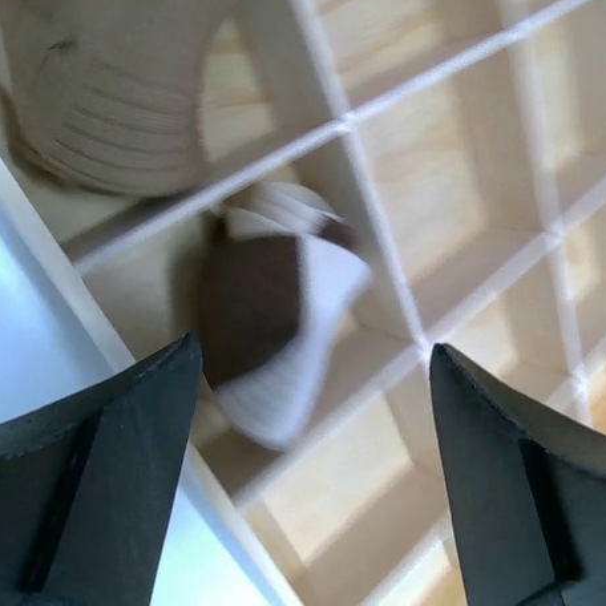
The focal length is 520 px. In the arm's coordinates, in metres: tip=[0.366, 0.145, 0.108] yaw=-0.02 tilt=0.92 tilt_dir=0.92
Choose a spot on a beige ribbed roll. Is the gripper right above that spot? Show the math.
Beige ribbed roll: at (105, 44)
Spot straight below the gripper: (244, 322)
Gap right in the picture ≈ -0.044 m
Gap up in the picture ≈ 0.082 m
Picture right, in the arm's axes = (cos(yaw), sin(yaw)) = (cos(-0.02), sin(-0.02)) = (1.000, -0.020)
Picture up, in the arm's axes = (-sin(yaw), cos(yaw)) = (0.020, 1.000)
Move = gap right × picture right + gap up × picture up = -0.044 × (1.000, -0.020) + 0.082 × (0.020, 1.000) = (-0.042, 0.083) m
Goal = tip + move = (0.366, 0.145) + (-0.042, 0.083) = (0.324, 0.228) m
Distance to move = √((-0.042)² + 0.083²) = 0.093 m
Lined up (within 0.02 m)? 0.093 ≥ 0.02, so no
